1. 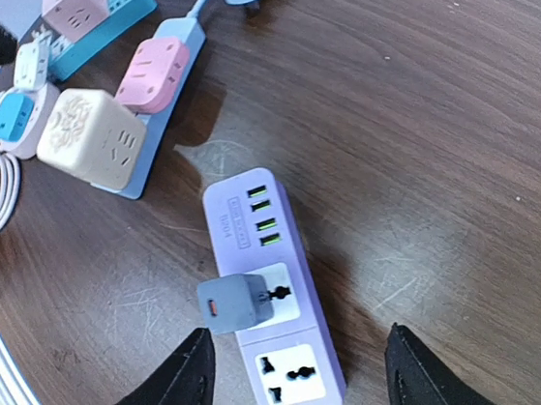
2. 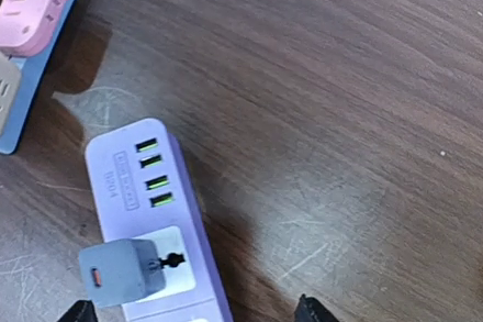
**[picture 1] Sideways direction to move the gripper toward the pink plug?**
Left.

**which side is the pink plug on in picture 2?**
Left.

